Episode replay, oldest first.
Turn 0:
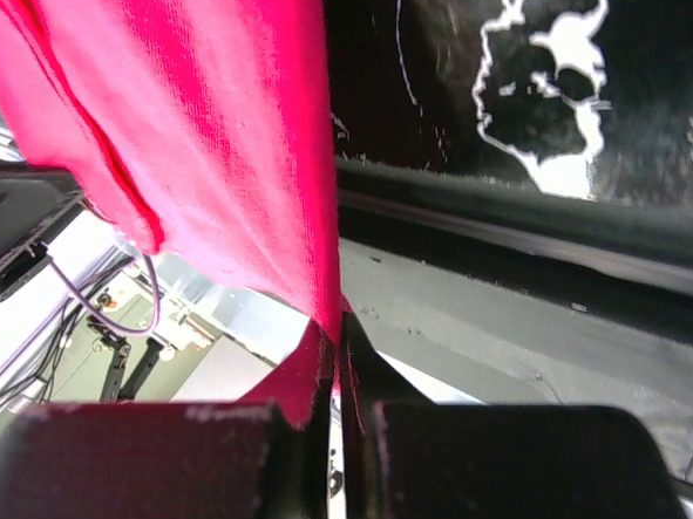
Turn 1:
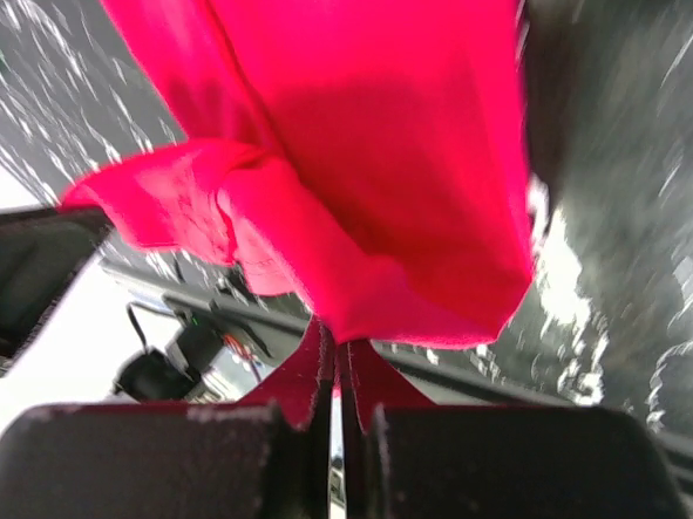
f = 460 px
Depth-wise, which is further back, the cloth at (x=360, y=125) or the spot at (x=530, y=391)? spot at (x=530, y=391)
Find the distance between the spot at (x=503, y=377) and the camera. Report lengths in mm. 310
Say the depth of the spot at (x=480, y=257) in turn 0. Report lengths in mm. 140
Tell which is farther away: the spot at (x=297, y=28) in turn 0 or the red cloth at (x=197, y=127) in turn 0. red cloth at (x=197, y=127) in turn 0
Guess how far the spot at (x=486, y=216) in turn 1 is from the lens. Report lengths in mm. 190
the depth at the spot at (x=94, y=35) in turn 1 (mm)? 264
